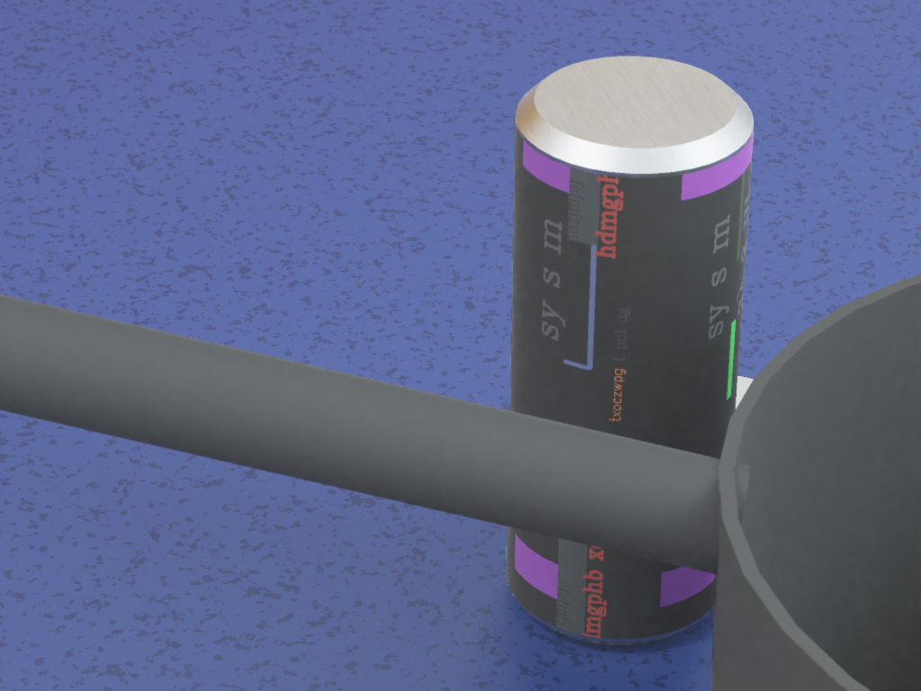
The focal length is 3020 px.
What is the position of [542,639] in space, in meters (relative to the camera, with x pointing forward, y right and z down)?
(0.723, 0.020, 0.070)

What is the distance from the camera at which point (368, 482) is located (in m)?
0.579

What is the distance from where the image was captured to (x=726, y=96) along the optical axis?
2.204 feet

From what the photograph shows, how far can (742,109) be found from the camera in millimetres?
670

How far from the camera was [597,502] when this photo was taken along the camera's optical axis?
1.886 feet

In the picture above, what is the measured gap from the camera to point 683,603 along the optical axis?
71.5 cm

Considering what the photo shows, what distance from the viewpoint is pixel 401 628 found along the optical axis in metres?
0.726

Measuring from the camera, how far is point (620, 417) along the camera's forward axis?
68.2 cm

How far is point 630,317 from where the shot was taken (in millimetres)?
668

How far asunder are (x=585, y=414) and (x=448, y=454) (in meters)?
0.113

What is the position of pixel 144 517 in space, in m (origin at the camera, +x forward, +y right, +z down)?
(0.765, -0.080, 0.044)

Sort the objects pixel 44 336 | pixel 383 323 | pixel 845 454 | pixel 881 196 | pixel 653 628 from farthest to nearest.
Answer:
1. pixel 881 196
2. pixel 383 323
3. pixel 653 628
4. pixel 845 454
5. pixel 44 336

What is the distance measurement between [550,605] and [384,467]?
15.1 cm

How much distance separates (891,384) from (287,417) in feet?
0.479

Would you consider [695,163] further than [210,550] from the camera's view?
No

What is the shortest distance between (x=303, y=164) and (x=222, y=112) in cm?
4.3

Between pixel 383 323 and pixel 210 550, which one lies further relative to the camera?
pixel 383 323
